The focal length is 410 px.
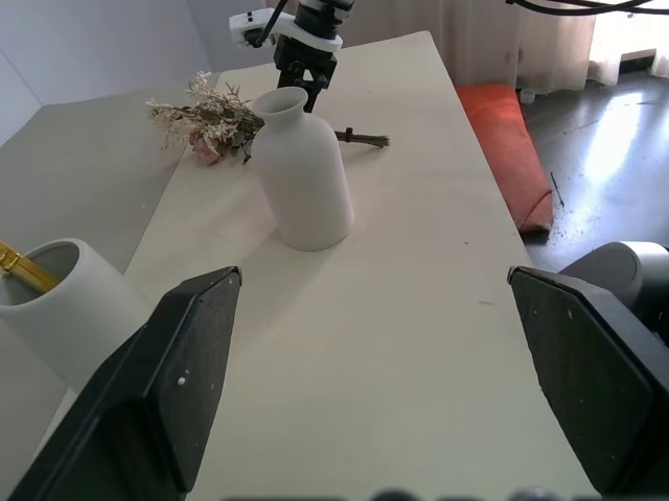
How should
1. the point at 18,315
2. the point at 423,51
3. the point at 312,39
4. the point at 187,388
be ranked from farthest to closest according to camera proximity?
the point at 423,51 > the point at 312,39 > the point at 18,315 > the point at 187,388

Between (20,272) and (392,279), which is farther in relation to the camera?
(392,279)

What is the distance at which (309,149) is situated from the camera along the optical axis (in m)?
0.334

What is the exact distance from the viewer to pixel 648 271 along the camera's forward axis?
332mm

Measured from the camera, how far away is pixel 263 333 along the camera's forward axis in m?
0.341

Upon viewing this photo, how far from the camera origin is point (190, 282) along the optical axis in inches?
3.41

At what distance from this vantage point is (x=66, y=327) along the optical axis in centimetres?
22.8

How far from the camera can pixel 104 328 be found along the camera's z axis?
9.59 inches

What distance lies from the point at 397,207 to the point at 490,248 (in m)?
0.101

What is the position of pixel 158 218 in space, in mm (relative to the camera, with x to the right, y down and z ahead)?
(-207, -41, 485)

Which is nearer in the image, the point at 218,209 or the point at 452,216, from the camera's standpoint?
the point at 452,216

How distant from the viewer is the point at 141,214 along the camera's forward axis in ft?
1.640

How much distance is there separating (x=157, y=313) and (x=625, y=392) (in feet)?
0.259

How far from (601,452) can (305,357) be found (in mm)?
261

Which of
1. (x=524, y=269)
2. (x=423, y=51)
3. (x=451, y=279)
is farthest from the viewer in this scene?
(x=423, y=51)

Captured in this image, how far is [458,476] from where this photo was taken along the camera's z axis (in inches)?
9.48

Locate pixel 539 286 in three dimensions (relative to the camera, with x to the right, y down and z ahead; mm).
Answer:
(43, 7, 86)

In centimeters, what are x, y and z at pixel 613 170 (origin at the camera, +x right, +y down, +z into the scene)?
(98.5, -29.2, 143.6)

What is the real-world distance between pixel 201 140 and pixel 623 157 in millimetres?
1555

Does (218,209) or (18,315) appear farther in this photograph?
(218,209)

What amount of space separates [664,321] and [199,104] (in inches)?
21.02

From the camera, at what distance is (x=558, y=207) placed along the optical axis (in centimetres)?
137.6
